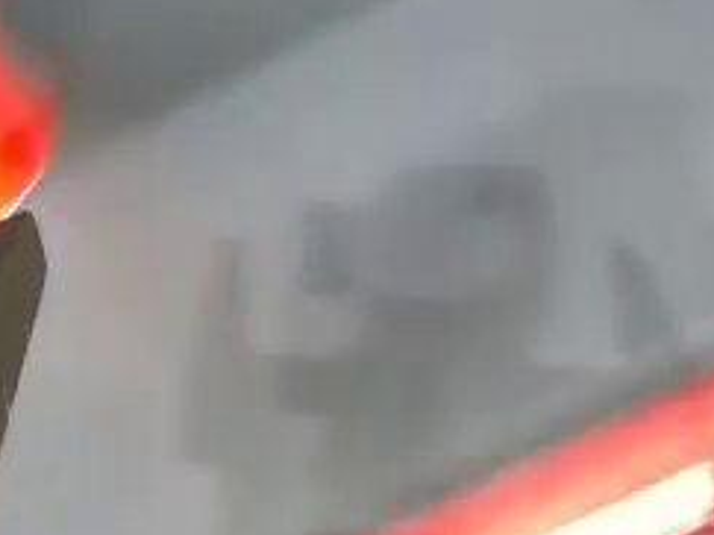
From the lens, the point at (83, 524) is about 10.0 inches away.
The depth of the point at (333, 160) is 11.0 inches.
The point at (712, 10) lies at roughly 10.7 inches from the camera.
The point at (453, 371) is at a depth of 9.8 inches.
The point at (712, 10) lies at a distance from the point at (195, 430) of about 7.3 inches.
Judging by eye, the point at (662, 192) is 10.1 inches from the camera.
